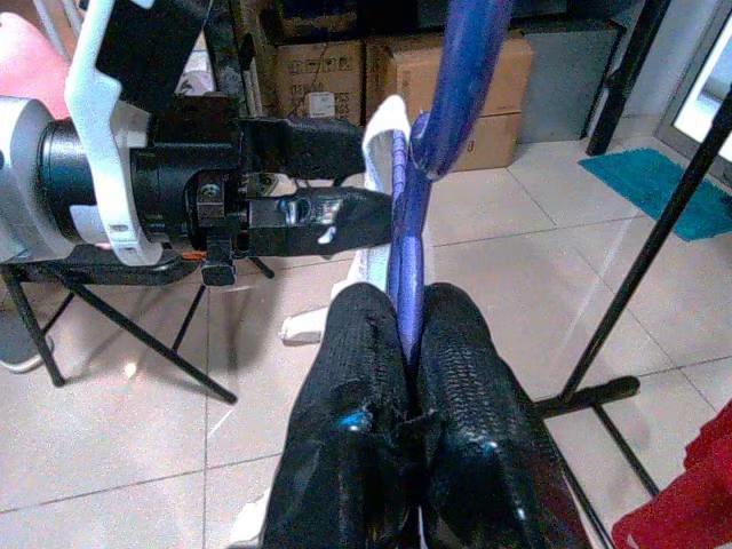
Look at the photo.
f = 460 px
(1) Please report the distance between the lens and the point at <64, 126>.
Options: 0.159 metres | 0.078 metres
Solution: 0.159 metres
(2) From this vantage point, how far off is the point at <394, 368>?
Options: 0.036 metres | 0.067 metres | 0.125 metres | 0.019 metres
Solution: 0.067 metres
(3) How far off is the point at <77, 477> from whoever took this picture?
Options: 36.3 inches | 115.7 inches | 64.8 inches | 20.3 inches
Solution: 36.3 inches
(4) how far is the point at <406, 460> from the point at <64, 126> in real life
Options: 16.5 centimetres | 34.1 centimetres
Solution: 16.5 centimetres
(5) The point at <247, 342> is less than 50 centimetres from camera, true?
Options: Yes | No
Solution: No
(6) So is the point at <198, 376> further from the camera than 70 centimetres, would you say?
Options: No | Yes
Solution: Yes
